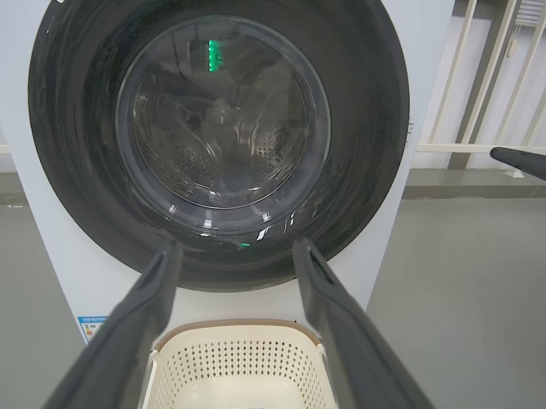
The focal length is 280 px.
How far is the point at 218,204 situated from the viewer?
442mm

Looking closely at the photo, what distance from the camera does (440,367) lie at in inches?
23.11

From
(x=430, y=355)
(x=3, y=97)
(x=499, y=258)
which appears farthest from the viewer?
(x=499, y=258)

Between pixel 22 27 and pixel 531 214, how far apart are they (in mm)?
1681

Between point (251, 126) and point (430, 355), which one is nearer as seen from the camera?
point (251, 126)

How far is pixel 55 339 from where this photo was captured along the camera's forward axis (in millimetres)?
551

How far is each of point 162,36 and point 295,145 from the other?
0.223 m

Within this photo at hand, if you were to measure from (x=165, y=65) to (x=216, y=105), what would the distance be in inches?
3.19

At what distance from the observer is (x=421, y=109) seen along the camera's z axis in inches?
15.70

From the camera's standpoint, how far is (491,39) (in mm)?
1221

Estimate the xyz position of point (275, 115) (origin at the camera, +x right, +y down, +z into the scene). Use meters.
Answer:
(0.004, -0.125, 0.390)

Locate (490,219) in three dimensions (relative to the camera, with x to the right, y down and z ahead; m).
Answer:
(0.878, 0.063, 1.196)

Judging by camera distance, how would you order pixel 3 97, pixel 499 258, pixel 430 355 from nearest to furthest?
1. pixel 3 97
2. pixel 430 355
3. pixel 499 258

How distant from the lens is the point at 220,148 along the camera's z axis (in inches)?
15.98

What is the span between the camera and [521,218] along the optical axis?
3.945 feet

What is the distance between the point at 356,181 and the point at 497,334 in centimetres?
58.9

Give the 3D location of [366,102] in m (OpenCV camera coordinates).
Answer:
(0.113, -0.123, 0.347)

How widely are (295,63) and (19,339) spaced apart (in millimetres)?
772

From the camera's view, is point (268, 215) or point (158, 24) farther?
point (268, 215)

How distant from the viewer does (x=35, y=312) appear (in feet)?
1.993

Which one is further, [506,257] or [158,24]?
[506,257]

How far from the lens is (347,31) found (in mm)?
307

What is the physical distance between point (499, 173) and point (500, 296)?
0.984m
